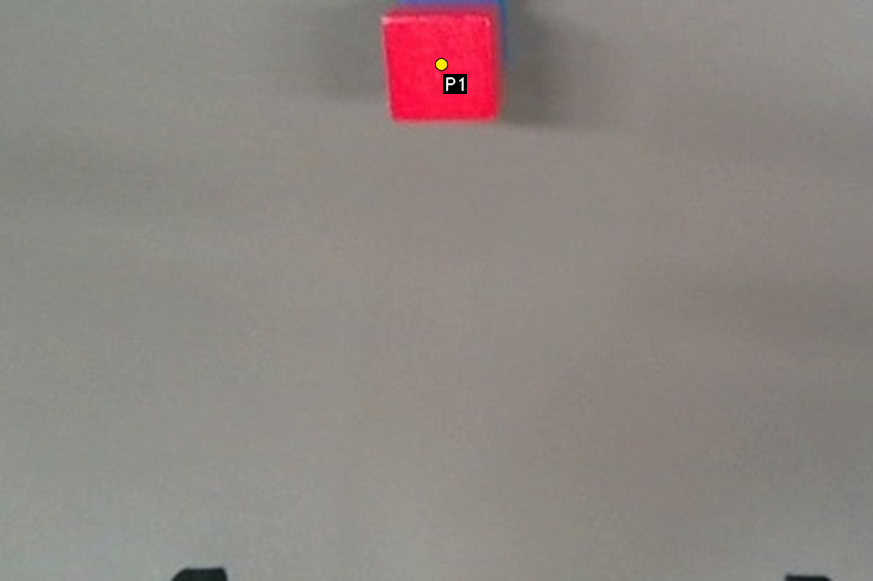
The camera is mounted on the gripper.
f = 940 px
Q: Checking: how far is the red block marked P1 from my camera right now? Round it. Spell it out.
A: forty-three centimetres
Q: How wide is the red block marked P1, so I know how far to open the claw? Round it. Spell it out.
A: five centimetres
